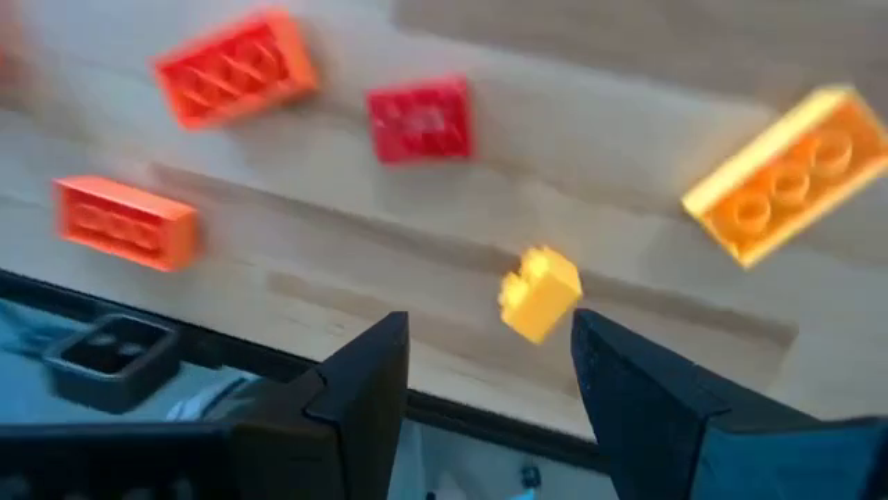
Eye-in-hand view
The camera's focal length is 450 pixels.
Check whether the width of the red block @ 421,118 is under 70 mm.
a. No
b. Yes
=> b
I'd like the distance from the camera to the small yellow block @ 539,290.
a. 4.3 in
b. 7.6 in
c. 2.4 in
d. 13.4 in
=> b
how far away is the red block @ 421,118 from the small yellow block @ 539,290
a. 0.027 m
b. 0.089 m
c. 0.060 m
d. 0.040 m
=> b
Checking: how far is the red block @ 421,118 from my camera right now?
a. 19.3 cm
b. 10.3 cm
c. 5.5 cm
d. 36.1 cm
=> a
